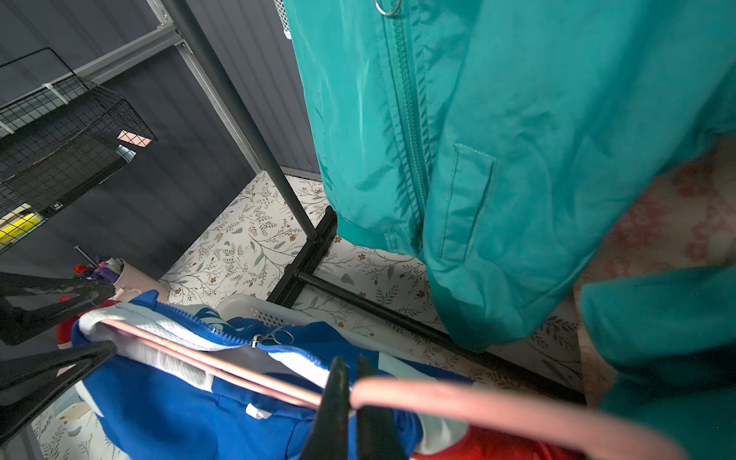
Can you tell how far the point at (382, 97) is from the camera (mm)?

Approx. 206 millimetres.

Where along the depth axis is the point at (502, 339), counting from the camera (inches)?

Approx. 9.3 inches.

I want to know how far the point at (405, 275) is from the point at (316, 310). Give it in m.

Approx. 0.180 metres.

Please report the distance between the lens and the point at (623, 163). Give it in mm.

Approx. 100 millimetres.

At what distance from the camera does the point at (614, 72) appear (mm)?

Approx. 90 millimetres.

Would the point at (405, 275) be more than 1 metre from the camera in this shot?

No.

